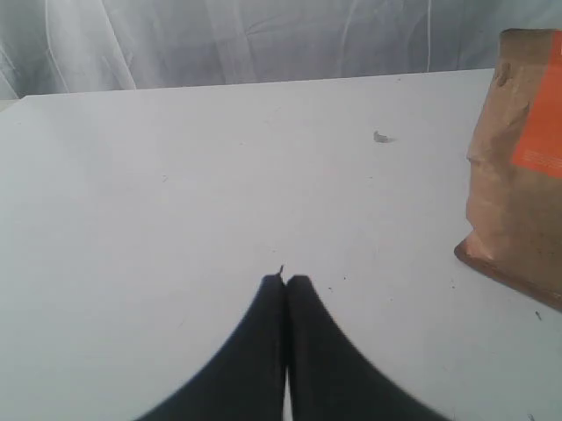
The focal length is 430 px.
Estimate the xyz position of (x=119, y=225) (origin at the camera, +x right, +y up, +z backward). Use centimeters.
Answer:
(-15.8, -3.5, -43.1)

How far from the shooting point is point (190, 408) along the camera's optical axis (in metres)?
0.06

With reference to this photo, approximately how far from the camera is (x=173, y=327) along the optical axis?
1.032 ft

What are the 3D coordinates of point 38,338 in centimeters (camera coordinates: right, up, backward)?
(-17.7, -10.8, -32.0)

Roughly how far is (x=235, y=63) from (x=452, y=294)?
0.62m

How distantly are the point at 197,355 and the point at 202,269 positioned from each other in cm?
8.4

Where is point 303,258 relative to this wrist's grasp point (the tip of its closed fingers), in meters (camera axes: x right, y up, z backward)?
(0.018, -0.025, -0.242)

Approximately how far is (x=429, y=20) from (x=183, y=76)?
0.45m

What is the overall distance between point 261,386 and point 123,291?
31.4 cm

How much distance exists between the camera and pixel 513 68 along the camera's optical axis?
0.26 meters

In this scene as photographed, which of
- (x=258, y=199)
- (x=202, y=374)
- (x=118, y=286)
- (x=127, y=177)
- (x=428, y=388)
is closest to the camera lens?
(x=202, y=374)

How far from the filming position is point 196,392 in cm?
6.6

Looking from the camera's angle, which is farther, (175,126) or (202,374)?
(175,126)

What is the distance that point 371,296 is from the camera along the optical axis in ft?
1.05

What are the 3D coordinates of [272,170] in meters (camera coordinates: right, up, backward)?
(-0.008, 0.023, -0.486)

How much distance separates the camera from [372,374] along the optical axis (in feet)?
0.24

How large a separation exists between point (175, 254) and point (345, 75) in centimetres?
52.8

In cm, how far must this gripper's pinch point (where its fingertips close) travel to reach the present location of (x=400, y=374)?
18.3

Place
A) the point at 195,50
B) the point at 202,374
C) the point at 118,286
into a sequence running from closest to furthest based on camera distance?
the point at 202,374 → the point at 118,286 → the point at 195,50

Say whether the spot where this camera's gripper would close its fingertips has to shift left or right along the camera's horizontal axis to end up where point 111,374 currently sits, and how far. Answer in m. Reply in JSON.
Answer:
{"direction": "left", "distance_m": 0.113}

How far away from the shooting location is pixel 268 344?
0.08 m

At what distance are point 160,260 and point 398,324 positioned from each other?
204 millimetres

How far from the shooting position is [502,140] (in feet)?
0.88

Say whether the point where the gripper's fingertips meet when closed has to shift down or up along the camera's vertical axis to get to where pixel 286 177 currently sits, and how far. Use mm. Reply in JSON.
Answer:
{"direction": "up", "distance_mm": 47}

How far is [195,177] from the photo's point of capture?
1.620 ft

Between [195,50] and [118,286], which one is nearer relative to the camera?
[118,286]

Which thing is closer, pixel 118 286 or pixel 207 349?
pixel 207 349
